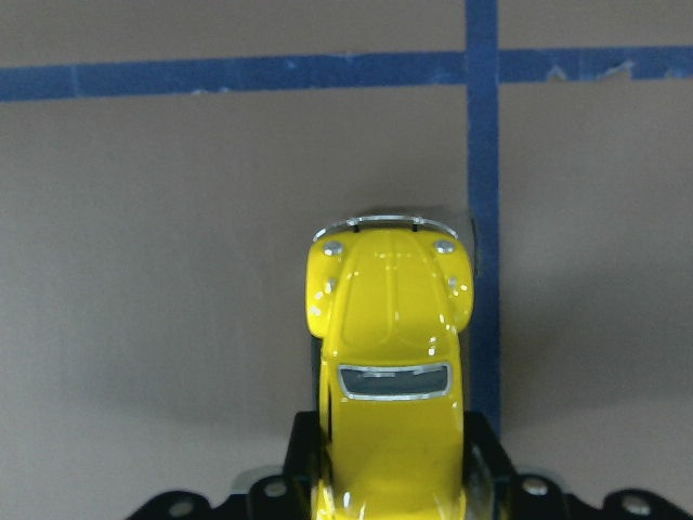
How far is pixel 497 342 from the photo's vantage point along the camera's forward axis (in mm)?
167

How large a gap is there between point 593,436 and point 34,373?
18.8cm

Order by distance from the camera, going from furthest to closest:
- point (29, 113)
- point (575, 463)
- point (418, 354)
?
point (575, 463) > point (29, 113) > point (418, 354)

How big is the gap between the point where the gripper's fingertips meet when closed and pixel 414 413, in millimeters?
40

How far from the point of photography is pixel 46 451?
0.17 metres

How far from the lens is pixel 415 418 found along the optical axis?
12.5 cm

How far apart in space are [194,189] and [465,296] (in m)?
0.09

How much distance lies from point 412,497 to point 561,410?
0.238ft

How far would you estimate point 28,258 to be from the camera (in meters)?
0.16

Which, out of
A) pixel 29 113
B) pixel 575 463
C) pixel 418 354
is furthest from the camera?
pixel 575 463

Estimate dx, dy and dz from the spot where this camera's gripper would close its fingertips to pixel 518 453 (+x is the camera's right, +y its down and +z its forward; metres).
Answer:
(0.045, 0.008, 0.012)

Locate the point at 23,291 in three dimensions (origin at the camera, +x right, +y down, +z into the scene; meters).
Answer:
(-0.103, 0.009, 0.158)

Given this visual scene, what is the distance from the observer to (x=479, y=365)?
0.17m

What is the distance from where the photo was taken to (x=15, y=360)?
16.1 cm

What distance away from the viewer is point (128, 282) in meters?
0.16

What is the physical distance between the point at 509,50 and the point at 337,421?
4.75 inches

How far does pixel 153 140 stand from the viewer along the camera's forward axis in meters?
0.15

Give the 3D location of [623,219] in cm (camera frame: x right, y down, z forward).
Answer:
(8.9, -1.4, 16.3)

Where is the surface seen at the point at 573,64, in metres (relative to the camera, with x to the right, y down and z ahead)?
(0.070, -0.061, 0.156)

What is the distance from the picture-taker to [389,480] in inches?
4.89

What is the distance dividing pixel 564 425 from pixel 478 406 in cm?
3.1

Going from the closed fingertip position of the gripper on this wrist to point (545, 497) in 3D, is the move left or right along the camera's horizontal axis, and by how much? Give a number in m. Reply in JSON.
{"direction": "right", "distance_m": 0.028}

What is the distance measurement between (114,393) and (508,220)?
140 mm

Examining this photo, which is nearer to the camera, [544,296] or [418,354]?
[418,354]

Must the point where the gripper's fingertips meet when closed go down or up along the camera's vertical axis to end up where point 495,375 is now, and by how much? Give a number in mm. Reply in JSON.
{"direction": "up", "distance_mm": 20}

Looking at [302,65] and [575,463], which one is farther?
[575,463]
